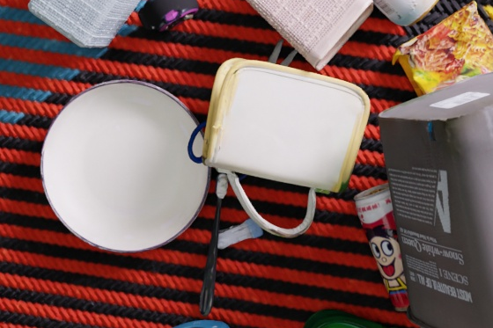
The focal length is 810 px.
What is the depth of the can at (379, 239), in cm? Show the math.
Opposite edges: (375, 185), (397, 311)
True size across the line of sight ≈ 13.9 cm
Size in pixels = √((397 − 375)² + (311 − 185)²) = 128 px
Depth = focal length × true size / size in pixels = 810 × 13.9 / 128 = 88.0 cm
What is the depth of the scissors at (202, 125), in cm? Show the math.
Opposite edges: (293, 48), (192, 159)
True size across the line of sight ≈ 16.4 cm
Size in pixels = √((293 − 192)² + (159 − 48)²) = 150 px
Depth = focal length × true size / size in pixels = 810 × 16.4 / 150 = 88.6 cm
